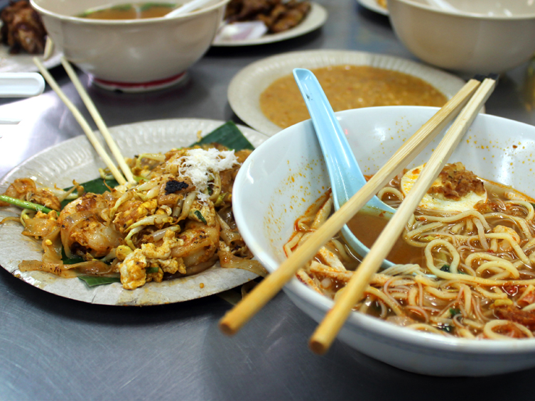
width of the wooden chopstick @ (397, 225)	0.7 centimetres
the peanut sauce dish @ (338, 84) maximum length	22.8 centimetres
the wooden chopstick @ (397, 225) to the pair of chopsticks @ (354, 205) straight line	2.4 centimetres
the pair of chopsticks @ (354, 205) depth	30.4 centimetres
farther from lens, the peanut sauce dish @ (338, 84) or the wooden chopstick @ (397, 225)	The peanut sauce dish
